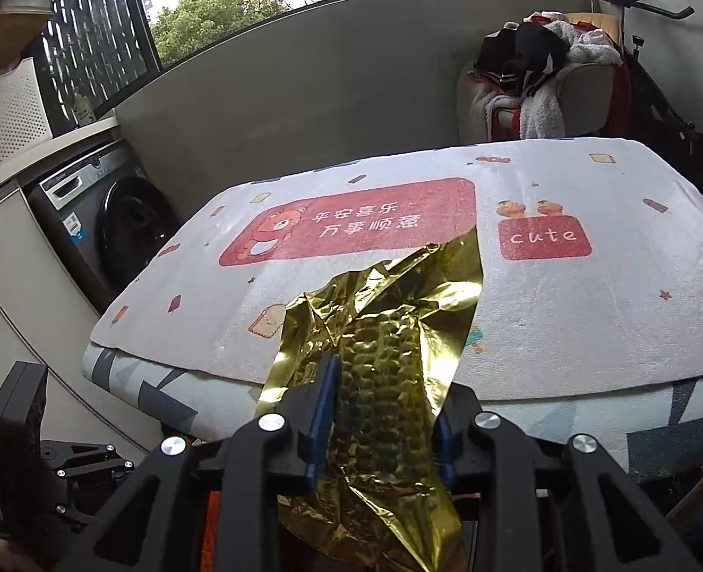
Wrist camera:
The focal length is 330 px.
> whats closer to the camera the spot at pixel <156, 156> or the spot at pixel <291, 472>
the spot at pixel <291, 472>
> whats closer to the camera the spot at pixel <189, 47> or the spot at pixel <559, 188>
the spot at pixel <559, 188>
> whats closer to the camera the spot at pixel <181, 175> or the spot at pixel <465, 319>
the spot at pixel <465, 319>
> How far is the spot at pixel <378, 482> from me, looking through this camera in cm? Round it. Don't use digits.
nine centimetres
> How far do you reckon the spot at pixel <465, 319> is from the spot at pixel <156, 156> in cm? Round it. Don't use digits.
one hundred forty-two centimetres
